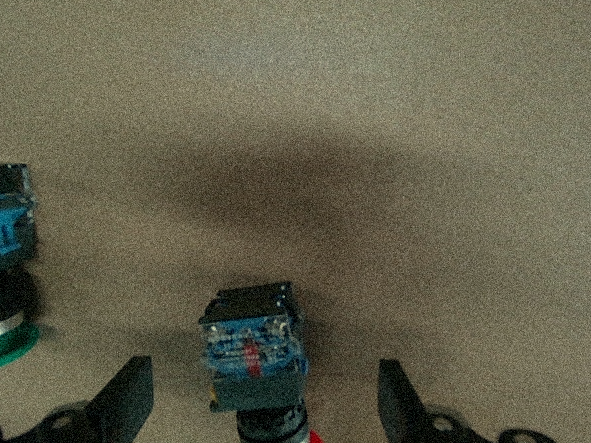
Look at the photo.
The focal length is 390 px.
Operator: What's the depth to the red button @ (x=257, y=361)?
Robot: Approximately 13.7 cm
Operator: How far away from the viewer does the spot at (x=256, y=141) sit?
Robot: Approximately 14.4 cm
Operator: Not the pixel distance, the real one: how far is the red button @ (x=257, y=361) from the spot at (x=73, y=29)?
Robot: Approximately 13.5 cm
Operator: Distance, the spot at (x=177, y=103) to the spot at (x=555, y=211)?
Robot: Approximately 14.8 cm
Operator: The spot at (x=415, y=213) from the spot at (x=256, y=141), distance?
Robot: Approximately 6.6 cm
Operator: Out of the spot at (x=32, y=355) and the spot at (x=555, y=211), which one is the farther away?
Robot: The spot at (x=32, y=355)
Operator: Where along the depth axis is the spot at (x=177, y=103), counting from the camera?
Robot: Approximately 14.1 cm
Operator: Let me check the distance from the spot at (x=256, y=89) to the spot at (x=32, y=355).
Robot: Approximately 15.6 cm
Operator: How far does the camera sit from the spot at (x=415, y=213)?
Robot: Approximately 14.9 cm
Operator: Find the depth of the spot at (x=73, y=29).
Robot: Approximately 13.6 cm
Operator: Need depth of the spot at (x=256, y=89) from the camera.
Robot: Approximately 13.9 cm
